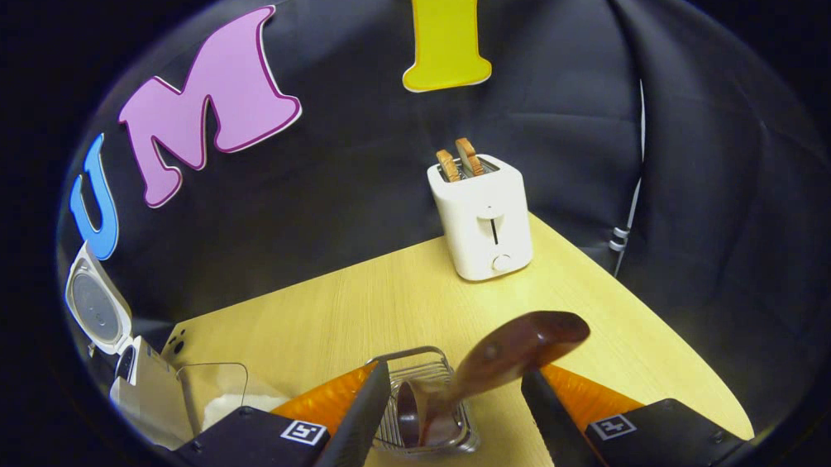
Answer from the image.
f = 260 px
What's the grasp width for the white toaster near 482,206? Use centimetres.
Roughly 11.3 centimetres.
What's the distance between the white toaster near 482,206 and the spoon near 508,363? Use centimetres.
It comes to 24.4 centimetres.
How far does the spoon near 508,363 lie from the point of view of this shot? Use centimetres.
The spoon near 508,363 sits about 9.9 centimetres away.
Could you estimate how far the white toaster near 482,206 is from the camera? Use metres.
The camera is 0.313 metres from the white toaster near 482,206.
